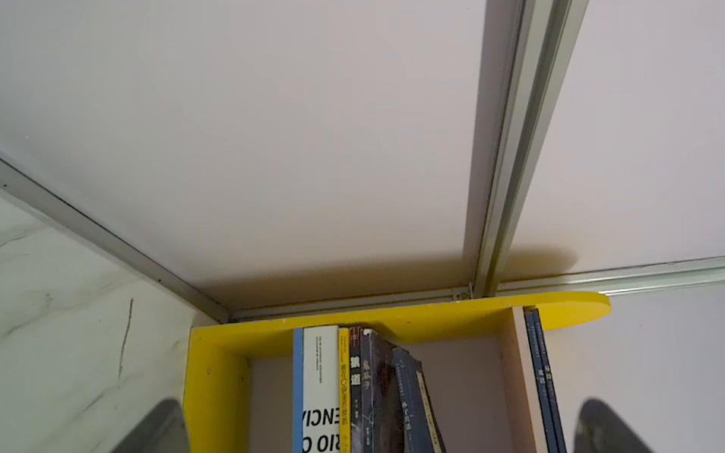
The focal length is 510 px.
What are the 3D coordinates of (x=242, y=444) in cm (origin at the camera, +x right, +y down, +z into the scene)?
(-17.2, 28.6, 81.4)

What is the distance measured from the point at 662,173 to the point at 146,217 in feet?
1.691

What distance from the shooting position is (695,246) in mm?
725

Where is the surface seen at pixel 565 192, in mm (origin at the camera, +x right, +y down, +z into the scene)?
(210, -34, 522)

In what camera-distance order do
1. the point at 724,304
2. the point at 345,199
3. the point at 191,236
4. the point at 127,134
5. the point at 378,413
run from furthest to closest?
the point at 724,304
the point at 378,413
the point at 191,236
the point at 345,199
the point at 127,134

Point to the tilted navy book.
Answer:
(432, 447)

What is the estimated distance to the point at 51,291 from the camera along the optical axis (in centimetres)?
43.6

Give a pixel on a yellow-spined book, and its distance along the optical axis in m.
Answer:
(345, 439), 0.615 m

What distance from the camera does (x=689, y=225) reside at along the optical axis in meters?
0.645

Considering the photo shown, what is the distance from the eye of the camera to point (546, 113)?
0.335m

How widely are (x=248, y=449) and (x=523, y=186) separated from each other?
59.8cm

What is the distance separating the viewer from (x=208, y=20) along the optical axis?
287 mm

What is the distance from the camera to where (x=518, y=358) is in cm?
63.4

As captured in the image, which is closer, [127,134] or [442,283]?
[127,134]

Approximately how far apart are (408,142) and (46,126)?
270mm

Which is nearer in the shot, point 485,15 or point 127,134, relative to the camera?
point 485,15

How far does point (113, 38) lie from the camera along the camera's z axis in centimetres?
29.8

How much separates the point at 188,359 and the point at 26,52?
1.437 ft

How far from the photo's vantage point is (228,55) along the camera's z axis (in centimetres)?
31.5
